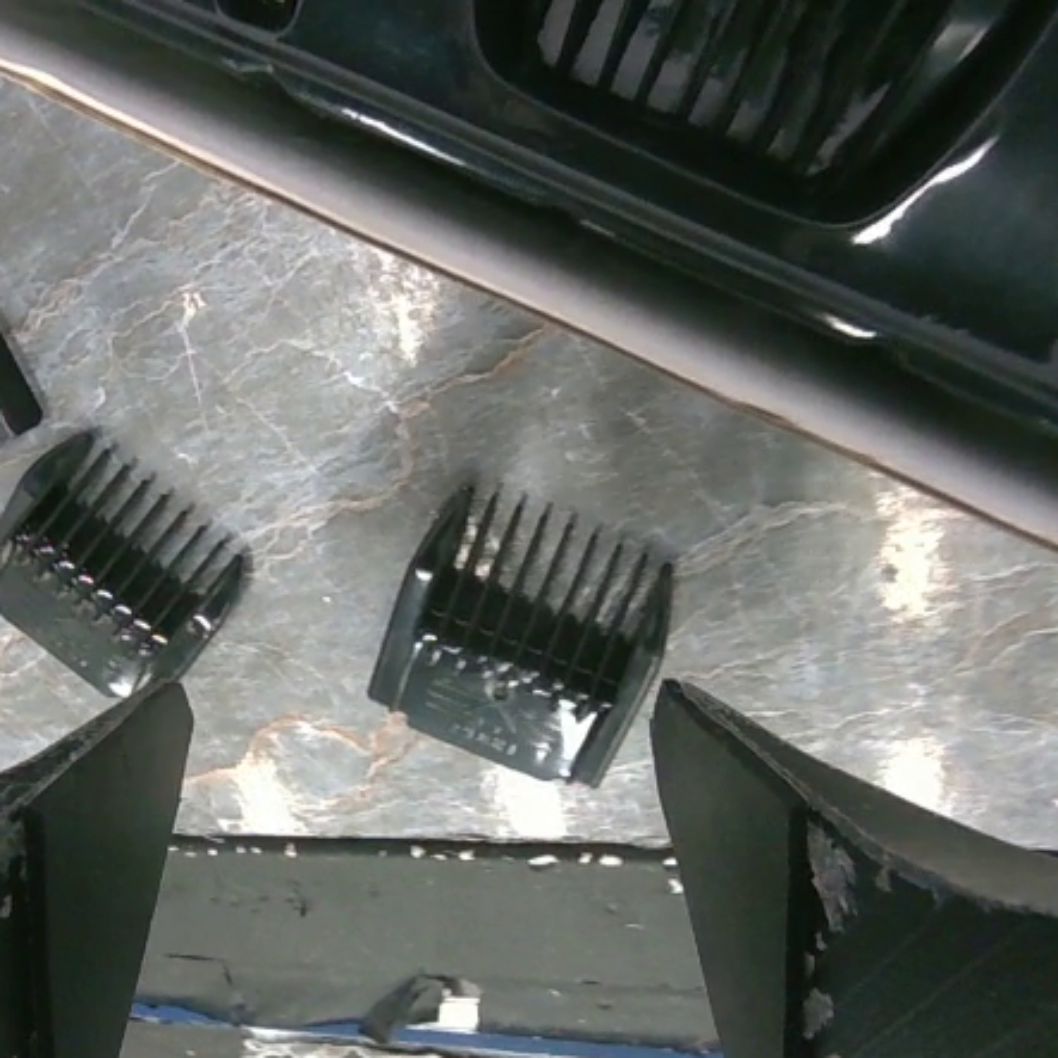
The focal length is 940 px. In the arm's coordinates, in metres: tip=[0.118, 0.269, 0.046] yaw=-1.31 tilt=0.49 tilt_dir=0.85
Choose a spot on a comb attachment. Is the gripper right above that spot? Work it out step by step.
Comb attachment: at (524, 641)
Where the gripper would land: (460, 625)
Gap right in the picture: about 0.012 m
Gap up in the picture: about -0.003 m
Picture right, in the arm's axes = (cos(yaw), sin(yaw)) = (cos(-1.31), sin(-1.31)) = (0.258, -0.966)
Picture up, in the arm's axes = (-sin(yaw), cos(yaw)) = (0.966, 0.258)
Move = gap right * picture right + gap up * picture up = 0.012 * (0.258, -0.966) + (-0.003) * (0.966, 0.258) = (0.000, -0.012) m
Target = tip + move = (0.118, 0.269) + (0.000, -0.012) = (0.118, 0.257) m
Distance to move = sqrt(0.000^2 + (-0.012)^2) = 0.012 m
Lined up (within 0.02 m)? 0.012 < 0.02, so yes
